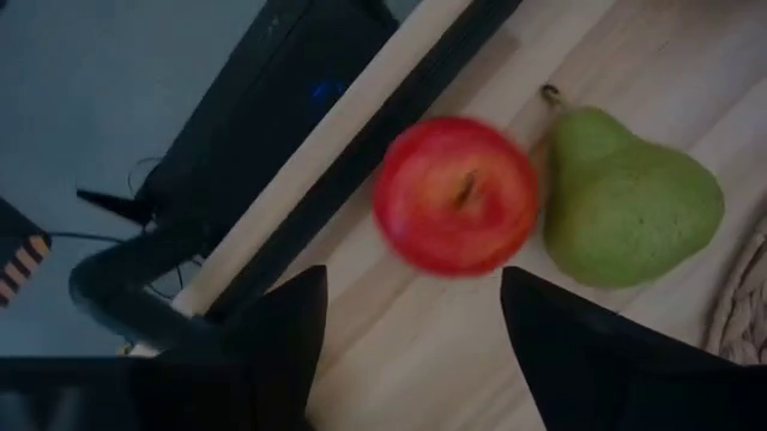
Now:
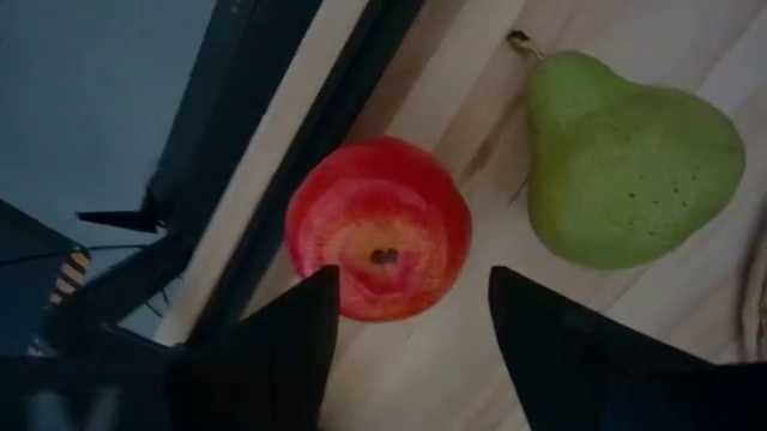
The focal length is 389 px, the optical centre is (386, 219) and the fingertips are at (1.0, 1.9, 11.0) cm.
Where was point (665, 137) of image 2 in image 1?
[668, 180]
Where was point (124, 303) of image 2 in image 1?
[147, 270]
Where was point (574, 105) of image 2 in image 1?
[595, 149]
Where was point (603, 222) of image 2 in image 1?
[613, 239]
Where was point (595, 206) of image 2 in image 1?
[607, 226]
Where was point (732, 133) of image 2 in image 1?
[716, 185]
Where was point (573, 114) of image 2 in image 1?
[594, 155]
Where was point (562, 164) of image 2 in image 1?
[582, 192]
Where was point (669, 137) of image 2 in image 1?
[670, 180]
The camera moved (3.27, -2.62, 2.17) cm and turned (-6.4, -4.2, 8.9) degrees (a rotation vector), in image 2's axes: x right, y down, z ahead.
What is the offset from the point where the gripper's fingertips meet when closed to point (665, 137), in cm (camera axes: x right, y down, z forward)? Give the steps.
In image 1: (668, 180)
Lens distortion: small
Without the rotation = (668, 180) rotated by (6.4, 4.2, -8.9) degrees = (708, 82)
Shift in y = 82 - 137 = -55 px
Pixels from centre = 82 - 219 = -137 px
Depth = (focal length * move down - pixels from centre * move ahead) / shift = (389 * (-2.62) - (-137) * 2.17) / (-55) = (-1019.18 - (-297.29)) / (-55) = -721.89 / (-55) = 13.1 cm
Right of the camera = (x - centre x) * depth / focal length = (665 - 386) * 13.1 / 389 = 9.4 cm
Down from the camera = (y - centre y) * depth / focal length = (137 - 219) * 13.1 / 389 = -2.8 cm
From the fingertips = (right, down, depth) - fingertips = (9.4, -2.8, 13.1) - (1.0, 1.9, 11.0) = (8.4, -4.7, 2.1) cm
Is that point where the fingertips would close? no
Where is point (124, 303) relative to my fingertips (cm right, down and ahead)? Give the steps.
In image 1: (147, 270)
Lens distortion: small
Without the rotation = (147, 270) rotated by (6.4, 4.2, -8.9) degrees = (194, 257)
Shift in x = 194 - 124 = 70 px
Pixels from centre = 194 - 386 = -192 px
Depth = (focal length * move right - pixels from centre * move ahead) / shift = (389 * 3.27 - (-192) * 2.17) / 70 = (1272.03 - (-416.64)) / 70 = 1688.67 / 70 = 24.1 cm
Right of the camera ~ -16.4 cm
Down from the camera ~ 5.3 cm
From the fingertips = (right, down, depth) - fingertips = (-16.4, 5.3, 24.1) - (1.0, 1.9, 11.0) = (-17.4, 3.4, 13.1) cm
Is that point where the fingertips would close? no
